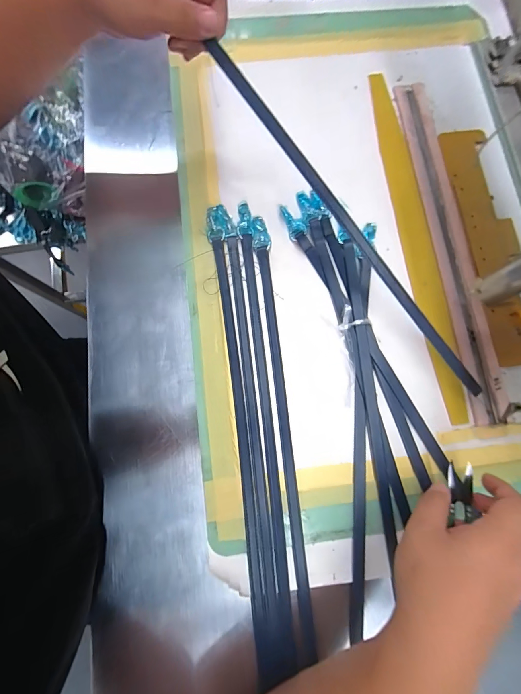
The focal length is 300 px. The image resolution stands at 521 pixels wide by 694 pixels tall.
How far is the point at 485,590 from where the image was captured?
0.216m

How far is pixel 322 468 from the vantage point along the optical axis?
13.01 inches

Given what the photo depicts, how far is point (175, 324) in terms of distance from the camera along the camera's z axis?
359 mm

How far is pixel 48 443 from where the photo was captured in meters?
0.256

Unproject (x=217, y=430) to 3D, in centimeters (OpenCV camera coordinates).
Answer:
(-4.8, 9.4, 33.5)

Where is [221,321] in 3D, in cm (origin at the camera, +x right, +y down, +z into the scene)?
(-4.7, -3.0, 35.7)

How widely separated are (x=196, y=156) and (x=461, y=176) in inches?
13.86

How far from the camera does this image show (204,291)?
1.178ft

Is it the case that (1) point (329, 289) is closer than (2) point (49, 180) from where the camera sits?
Yes

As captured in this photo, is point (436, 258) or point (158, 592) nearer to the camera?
point (158, 592)

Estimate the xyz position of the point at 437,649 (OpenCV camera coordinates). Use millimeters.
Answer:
(124, 212, 209)

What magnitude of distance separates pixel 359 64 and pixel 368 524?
0.604 metres

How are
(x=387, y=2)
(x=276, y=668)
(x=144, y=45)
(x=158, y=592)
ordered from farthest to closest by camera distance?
1. (x=387, y=2)
2. (x=144, y=45)
3. (x=158, y=592)
4. (x=276, y=668)

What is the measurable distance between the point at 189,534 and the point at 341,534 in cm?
16.0

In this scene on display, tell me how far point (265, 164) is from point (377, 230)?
17.0 cm

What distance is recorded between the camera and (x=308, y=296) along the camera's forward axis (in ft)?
1.194

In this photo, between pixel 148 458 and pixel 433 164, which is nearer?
pixel 148 458

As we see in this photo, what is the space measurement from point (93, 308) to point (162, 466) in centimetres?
20.2

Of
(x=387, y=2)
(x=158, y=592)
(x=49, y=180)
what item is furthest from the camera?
(x=49, y=180)

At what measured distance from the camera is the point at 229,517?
31.5 centimetres

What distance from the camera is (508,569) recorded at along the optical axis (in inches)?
8.53

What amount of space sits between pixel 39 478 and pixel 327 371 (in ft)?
0.916

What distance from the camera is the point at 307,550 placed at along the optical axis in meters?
0.312
